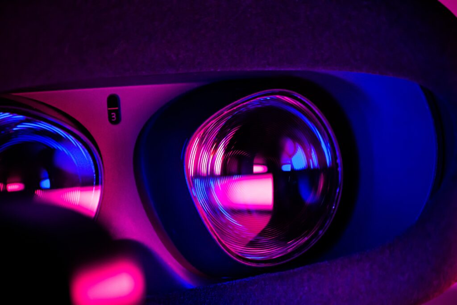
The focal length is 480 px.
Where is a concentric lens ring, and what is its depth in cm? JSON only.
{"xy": [265, 176], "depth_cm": 13.4}
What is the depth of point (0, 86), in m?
0.114
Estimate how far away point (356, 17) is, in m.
0.122
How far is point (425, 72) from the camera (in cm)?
12.6
